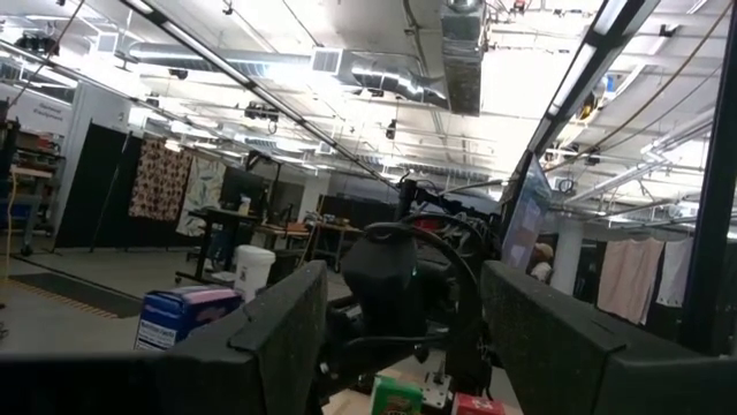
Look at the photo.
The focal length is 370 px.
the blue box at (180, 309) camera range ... 32 cm.
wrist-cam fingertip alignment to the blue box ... Left by 18 cm / down by 13 cm.
